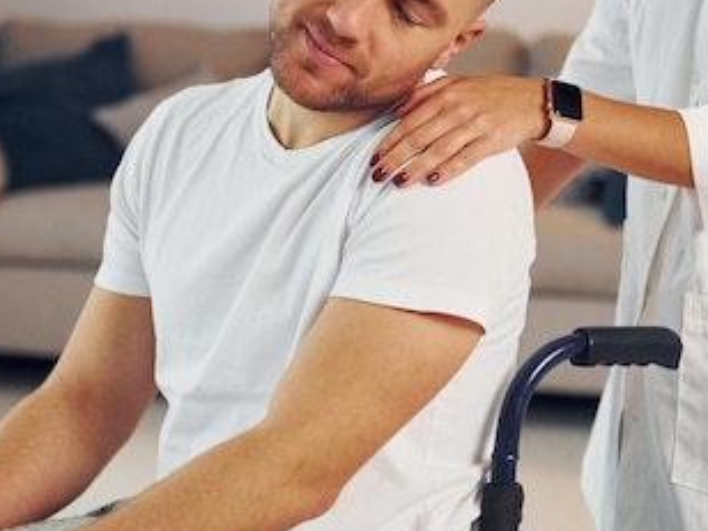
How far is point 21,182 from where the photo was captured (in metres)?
4.29

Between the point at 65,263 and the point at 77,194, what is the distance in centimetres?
17

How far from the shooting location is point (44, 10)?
5143 mm

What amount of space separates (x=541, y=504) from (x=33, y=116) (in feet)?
5.25

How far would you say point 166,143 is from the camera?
1591mm

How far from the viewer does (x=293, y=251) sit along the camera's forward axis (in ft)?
4.77

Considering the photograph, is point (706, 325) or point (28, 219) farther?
point (28, 219)

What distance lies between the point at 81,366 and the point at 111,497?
1886 millimetres

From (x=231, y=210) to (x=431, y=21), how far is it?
0.74ft

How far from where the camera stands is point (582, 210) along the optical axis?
421 centimetres

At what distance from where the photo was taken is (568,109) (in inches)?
60.0

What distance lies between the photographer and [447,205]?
1391 millimetres

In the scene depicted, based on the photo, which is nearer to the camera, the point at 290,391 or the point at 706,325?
the point at 290,391

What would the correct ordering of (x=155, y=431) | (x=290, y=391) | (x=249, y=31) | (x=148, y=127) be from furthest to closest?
(x=249, y=31), (x=155, y=431), (x=148, y=127), (x=290, y=391)

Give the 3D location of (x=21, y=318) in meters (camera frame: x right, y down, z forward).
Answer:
(-0.76, 0.12, 4.18)

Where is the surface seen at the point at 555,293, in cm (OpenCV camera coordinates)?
(43, 6, 398)

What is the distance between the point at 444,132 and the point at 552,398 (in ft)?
9.65

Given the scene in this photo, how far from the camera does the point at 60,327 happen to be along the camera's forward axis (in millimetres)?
4163

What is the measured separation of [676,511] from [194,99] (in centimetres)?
58

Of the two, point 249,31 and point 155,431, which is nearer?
point 155,431

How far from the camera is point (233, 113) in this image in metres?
1.59

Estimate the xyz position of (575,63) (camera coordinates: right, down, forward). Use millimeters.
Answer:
(227, -207, 1898)

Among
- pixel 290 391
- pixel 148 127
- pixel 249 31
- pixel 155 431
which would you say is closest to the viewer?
pixel 290 391
